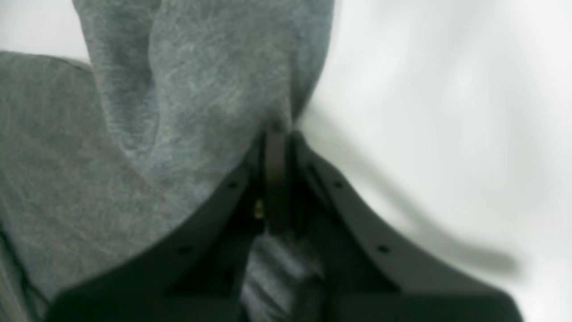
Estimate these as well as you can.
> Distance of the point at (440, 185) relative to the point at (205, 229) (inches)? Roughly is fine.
3
